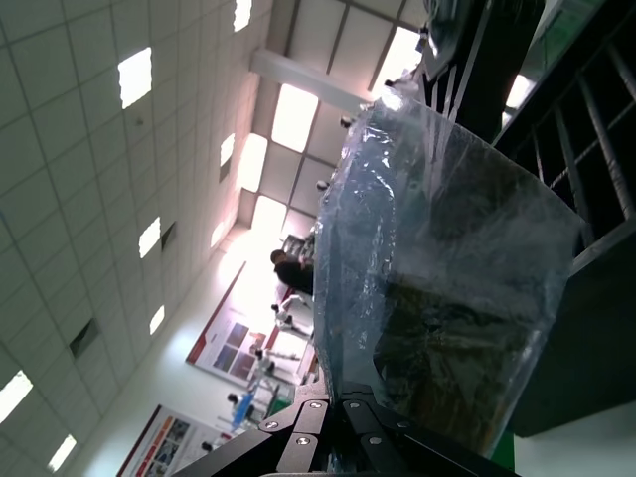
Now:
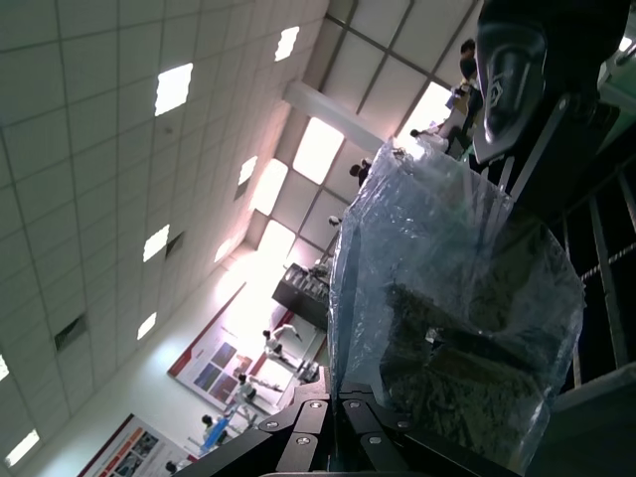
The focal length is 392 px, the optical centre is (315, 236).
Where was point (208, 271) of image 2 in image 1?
[206, 257]
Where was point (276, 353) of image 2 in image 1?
[288, 324]
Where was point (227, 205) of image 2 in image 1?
[213, 188]
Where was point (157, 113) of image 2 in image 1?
[124, 106]
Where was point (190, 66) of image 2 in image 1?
[148, 50]
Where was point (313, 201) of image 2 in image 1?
[298, 170]
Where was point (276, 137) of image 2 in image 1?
[250, 111]
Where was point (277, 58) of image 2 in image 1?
[236, 28]
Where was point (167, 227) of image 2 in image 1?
[158, 219]
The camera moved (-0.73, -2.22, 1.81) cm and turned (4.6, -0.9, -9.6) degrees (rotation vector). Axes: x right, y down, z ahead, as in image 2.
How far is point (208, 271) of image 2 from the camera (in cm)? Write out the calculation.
In image 1: (206, 257)
Lens distortion: small
With the camera's turn undone = (206, 257) rotated by (-4.6, 0.9, 9.6) degrees = (207, 270)
Shift in x = 207 - 208 = -1 px, too small to triangulate
Depth by eye ~ 926.7 cm
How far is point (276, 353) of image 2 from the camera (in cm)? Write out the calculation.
In image 1: (288, 324)
Lens distortion: small
With the camera's turn undone = (288, 324) rotated by (-4.6, 0.9, 9.6) degrees = (276, 352)
Shift in y = 352 - 353 = -1 px, too small to triangulate
Depth by eye ~ 804.4 cm
